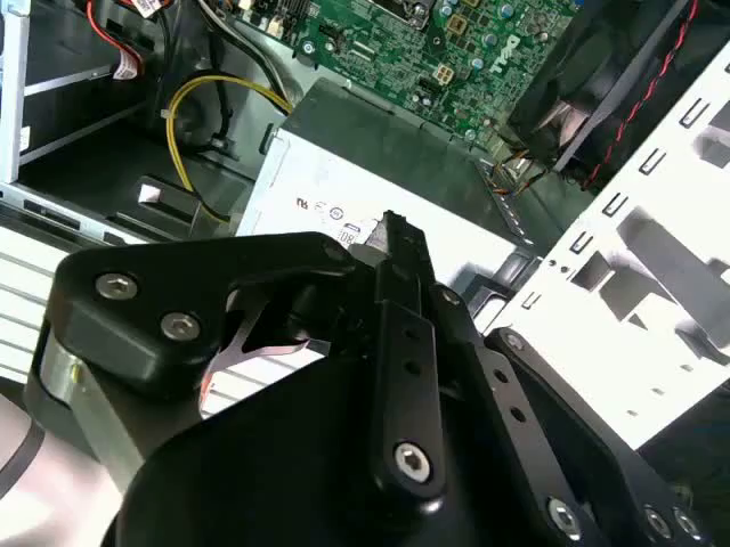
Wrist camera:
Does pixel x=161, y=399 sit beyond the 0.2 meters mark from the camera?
no
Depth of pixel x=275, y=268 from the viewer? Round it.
Roughly 10 centimeters from the viewpoint.
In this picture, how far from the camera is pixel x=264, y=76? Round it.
I'd say 33 centimeters.
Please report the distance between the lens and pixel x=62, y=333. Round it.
That's 7 centimeters.
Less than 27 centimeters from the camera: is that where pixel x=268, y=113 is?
no
